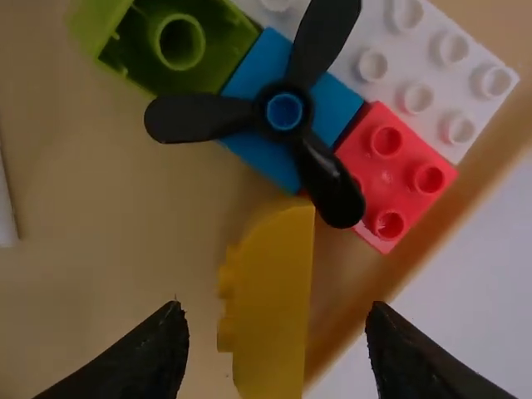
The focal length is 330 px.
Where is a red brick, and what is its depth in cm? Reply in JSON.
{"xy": [395, 174], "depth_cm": 9.1}
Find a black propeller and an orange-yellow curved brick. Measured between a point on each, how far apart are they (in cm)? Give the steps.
Black propeller: at (284, 112), depth ≈ 8.1 cm
Orange-yellow curved brick: at (274, 307), depth ≈ 8.5 cm
Difference in the image plane ≈ 5.0 cm
Depth difference = 8.5 - 8.1 = 0.4 cm
Straight-line distance = √(difference in the image plane² + depth difference²) = √(5.0² + 0.4²) = 5.0 cm
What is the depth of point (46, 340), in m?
0.119
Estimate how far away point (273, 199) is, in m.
0.108
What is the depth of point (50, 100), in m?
0.102
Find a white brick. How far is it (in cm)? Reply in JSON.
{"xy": [416, 62], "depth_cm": 9.4}
